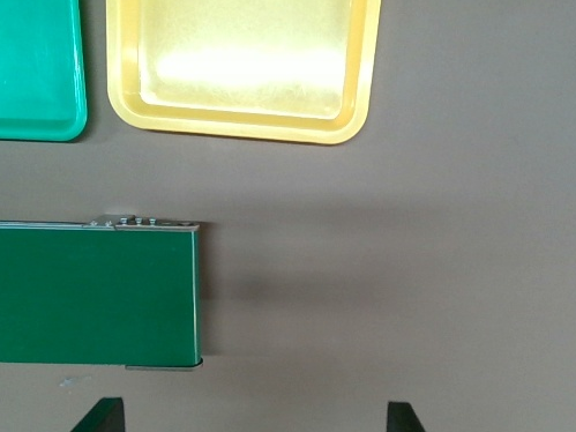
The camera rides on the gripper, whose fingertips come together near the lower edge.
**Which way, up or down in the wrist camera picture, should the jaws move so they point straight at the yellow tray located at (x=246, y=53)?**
up

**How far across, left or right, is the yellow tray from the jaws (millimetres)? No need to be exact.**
left by 31 mm

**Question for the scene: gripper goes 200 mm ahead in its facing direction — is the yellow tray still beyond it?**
yes

